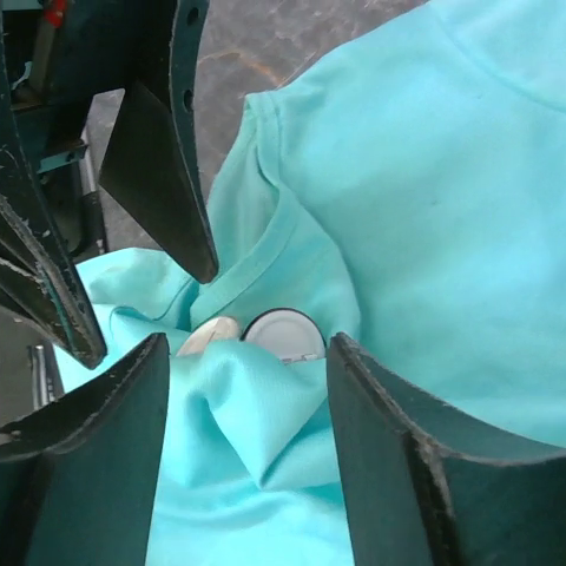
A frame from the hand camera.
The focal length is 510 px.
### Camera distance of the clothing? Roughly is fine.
28 centimeters

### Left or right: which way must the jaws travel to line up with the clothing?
right

